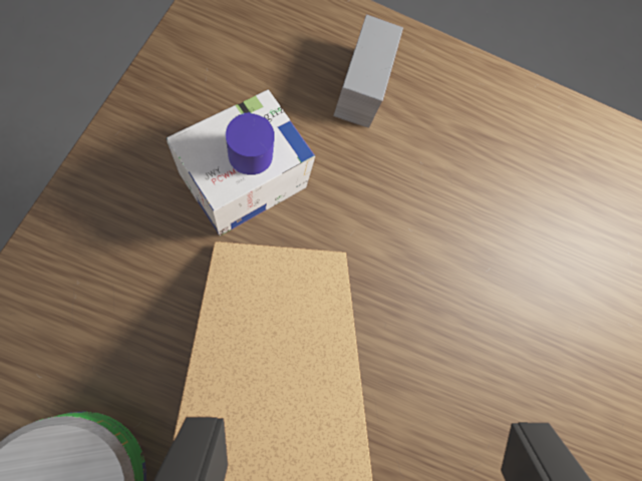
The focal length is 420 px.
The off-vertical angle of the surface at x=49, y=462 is 90°.
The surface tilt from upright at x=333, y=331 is 60°.
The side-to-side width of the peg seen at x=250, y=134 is 0.029 m.
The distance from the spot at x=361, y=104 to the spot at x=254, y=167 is 0.118 m.
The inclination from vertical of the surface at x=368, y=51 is 90°.
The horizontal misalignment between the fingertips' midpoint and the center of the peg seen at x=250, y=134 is 0.161 m.
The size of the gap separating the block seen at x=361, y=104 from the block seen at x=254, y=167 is 0.056 m.
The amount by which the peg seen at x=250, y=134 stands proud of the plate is 0.026 m.
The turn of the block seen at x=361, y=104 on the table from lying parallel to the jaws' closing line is 75°.
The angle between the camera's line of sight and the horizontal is 71°.
